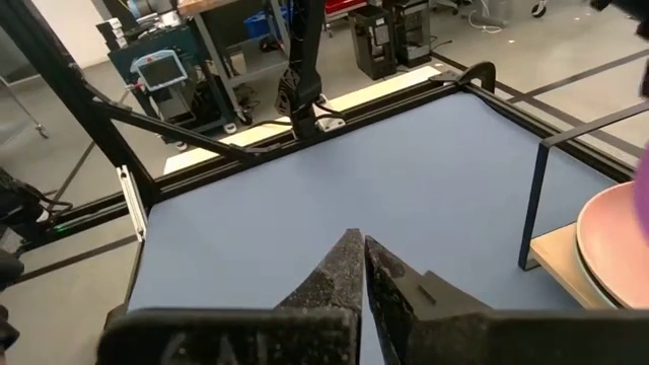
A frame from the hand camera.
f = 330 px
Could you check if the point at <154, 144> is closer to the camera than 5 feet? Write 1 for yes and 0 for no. 0
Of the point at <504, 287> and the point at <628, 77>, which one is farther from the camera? The point at <628, 77>.
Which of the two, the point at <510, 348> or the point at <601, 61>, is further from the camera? The point at <601, 61>.
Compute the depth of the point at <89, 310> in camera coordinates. 5.5 feet.
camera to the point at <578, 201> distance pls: 1.5 feet.
